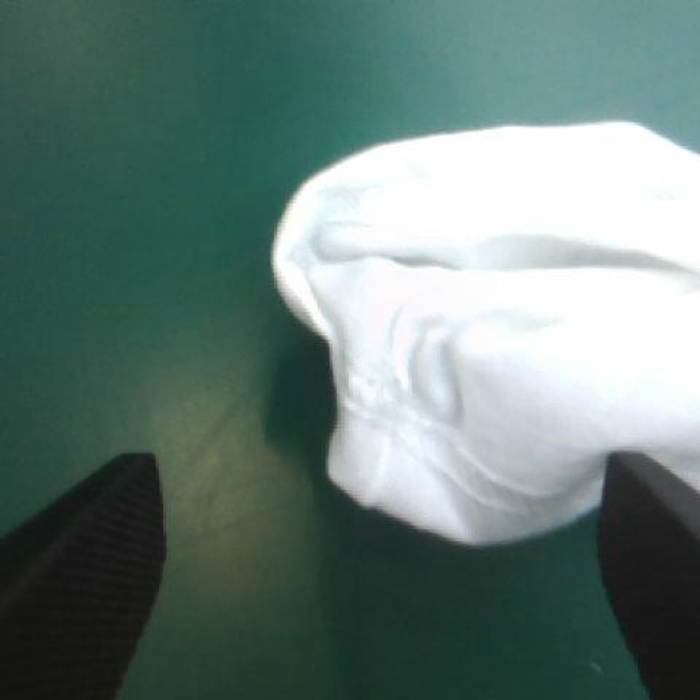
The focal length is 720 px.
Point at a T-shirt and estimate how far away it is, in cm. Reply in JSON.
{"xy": [575, 366], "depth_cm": 11.6}
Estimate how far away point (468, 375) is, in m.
0.120
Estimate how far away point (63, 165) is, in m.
0.160
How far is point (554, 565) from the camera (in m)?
0.153
